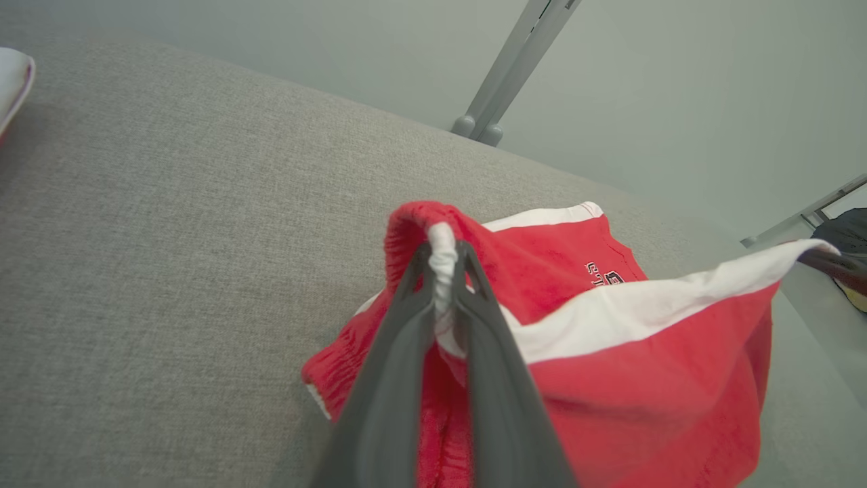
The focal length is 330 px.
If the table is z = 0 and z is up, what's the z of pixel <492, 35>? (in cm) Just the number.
2

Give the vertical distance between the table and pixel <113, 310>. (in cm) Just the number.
0

